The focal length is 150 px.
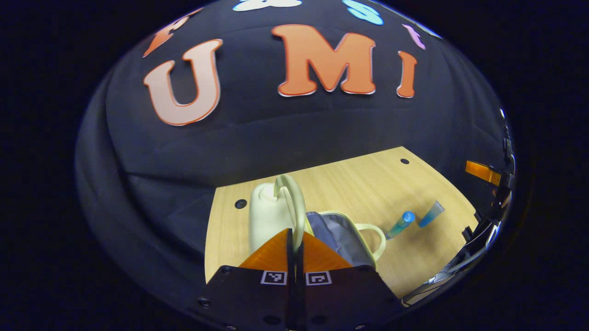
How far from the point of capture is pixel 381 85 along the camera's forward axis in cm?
34.9

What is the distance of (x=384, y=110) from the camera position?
0.420 meters

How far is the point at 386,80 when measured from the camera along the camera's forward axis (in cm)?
33.2

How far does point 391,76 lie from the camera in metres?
0.319

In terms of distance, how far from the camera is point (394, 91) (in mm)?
363

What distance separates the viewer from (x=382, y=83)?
1.127 ft

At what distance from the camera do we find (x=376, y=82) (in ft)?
1.135

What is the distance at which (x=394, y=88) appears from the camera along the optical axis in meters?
0.352

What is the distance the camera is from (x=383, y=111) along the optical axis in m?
0.422
